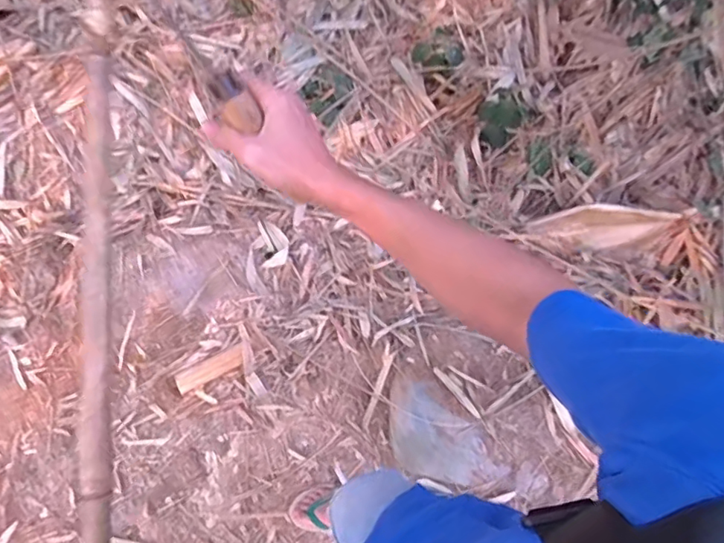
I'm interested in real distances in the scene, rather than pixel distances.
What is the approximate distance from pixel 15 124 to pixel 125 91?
1.686 ft

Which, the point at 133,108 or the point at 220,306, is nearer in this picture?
the point at 220,306

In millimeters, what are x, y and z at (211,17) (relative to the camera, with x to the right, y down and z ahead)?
(-612, -1035, 2201)

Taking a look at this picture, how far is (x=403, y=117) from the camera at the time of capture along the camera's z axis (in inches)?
75.81

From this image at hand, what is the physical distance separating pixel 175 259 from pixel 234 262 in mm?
194

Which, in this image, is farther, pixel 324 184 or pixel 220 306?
pixel 220 306

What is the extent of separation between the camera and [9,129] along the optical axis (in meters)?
2.220

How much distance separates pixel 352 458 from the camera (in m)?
1.490

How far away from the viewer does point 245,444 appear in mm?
1585

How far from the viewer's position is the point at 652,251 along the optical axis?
161.2cm

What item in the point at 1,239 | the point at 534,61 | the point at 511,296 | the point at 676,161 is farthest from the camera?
the point at 1,239

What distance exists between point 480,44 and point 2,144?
189.9 cm

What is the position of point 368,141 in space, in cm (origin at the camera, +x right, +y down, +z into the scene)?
(2.4, -46.0, 191.6)

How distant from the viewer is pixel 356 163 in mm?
1887

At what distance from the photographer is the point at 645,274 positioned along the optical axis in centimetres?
156.7

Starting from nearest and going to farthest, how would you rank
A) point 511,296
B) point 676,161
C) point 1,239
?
point 511,296 < point 676,161 < point 1,239

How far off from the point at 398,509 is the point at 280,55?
1.853m

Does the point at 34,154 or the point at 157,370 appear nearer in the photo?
the point at 157,370

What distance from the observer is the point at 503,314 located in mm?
468

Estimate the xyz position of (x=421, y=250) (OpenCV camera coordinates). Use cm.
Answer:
(5.3, -1.9, 48.0)

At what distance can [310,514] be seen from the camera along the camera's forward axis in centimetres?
138.0

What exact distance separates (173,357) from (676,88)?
1.734 metres

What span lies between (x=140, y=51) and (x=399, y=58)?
3.471 ft
